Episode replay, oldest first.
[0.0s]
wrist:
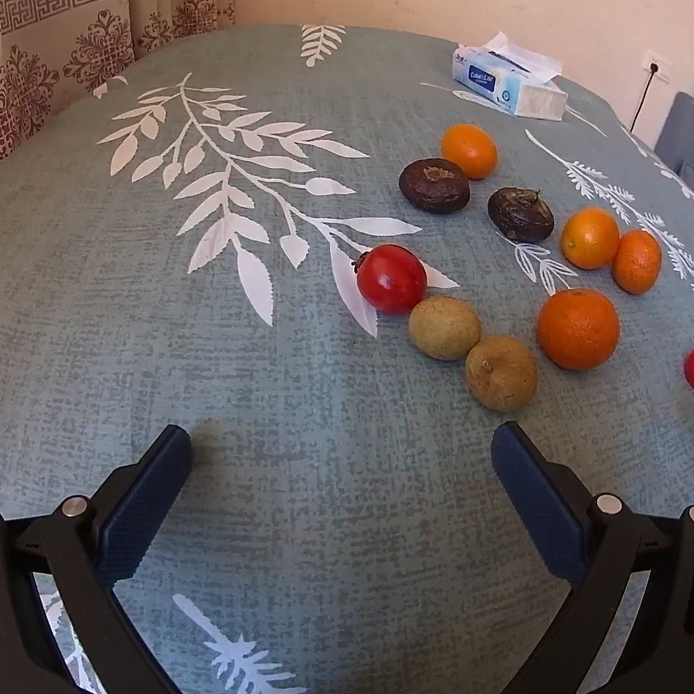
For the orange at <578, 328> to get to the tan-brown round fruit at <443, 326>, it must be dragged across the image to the left.
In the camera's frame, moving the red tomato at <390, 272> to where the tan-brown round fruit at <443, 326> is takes 0.018 m right, 0.021 m down and 0.012 m back.
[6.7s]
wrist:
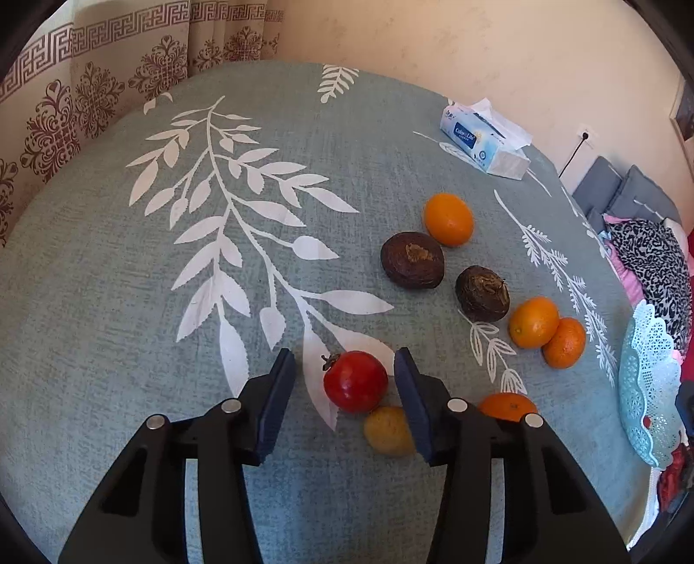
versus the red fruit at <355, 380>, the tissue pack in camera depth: farther
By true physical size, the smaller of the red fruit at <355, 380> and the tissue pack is the red fruit.
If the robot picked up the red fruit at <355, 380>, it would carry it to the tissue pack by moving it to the right in the frame.
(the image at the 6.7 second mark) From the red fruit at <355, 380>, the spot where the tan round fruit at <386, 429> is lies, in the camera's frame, 0.013 m right, 0.021 m down and 0.006 m back.
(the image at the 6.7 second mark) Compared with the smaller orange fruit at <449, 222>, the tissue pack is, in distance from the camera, farther.
